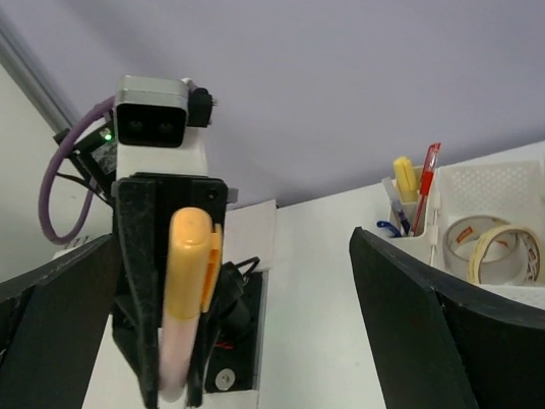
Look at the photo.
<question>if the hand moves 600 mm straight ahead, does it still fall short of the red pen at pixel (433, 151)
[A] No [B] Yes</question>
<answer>A</answer>
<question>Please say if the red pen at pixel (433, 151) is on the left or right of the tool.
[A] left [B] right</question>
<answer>B</answer>
